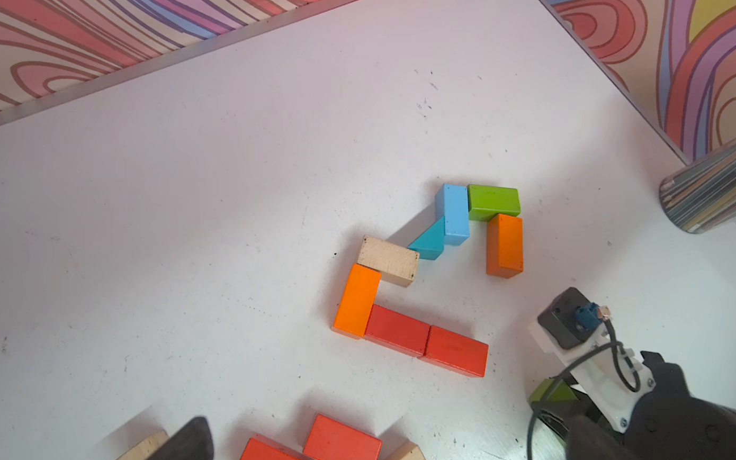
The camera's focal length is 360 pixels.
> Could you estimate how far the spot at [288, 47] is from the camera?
45.6 centimetres
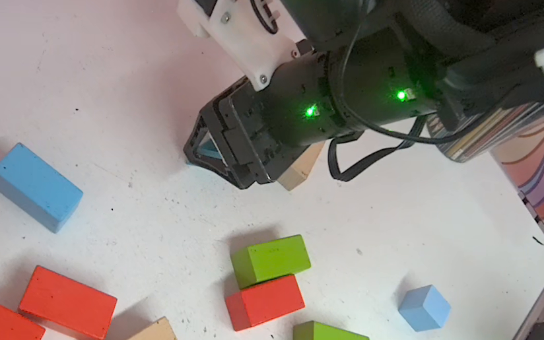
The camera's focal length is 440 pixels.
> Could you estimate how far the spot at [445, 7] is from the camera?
23.9 centimetres
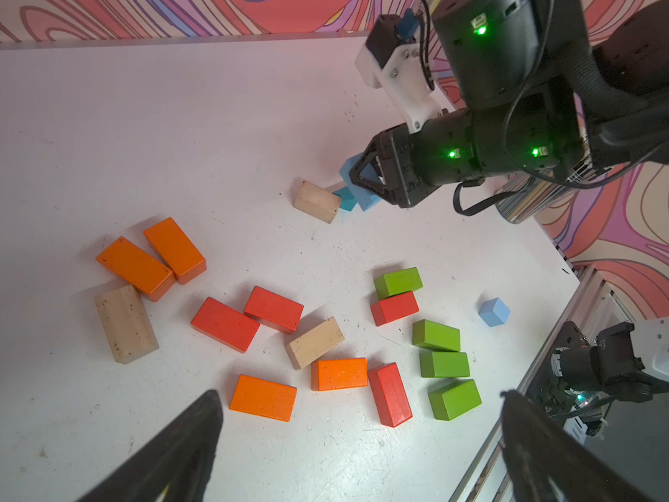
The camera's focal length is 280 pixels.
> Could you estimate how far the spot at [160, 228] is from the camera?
31.3 centimetres
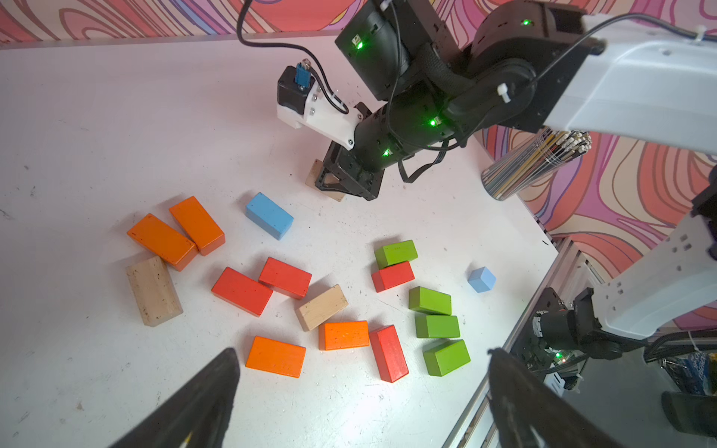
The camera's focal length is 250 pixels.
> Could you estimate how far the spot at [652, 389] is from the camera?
56.0 centimetres
